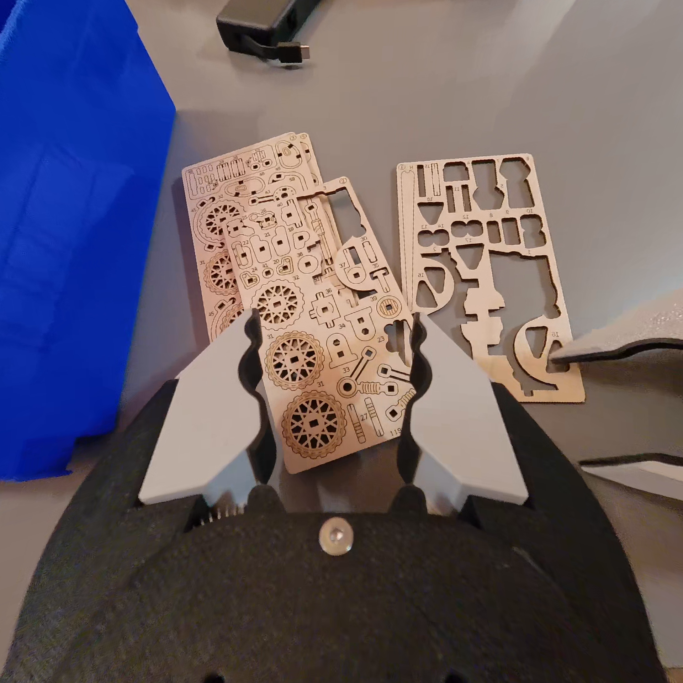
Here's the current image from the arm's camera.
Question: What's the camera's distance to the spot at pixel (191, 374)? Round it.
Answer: 0.09 meters

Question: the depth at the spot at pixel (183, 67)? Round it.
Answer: 0.26 meters

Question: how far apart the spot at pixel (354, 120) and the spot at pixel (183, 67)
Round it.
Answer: 0.18 meters

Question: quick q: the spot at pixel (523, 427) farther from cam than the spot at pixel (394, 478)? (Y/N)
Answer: N

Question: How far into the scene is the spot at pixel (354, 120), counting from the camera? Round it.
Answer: 0.22 meters

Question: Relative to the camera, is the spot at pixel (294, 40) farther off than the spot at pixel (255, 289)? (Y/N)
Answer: Y

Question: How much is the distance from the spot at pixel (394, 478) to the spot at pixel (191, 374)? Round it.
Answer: 0.11 meters

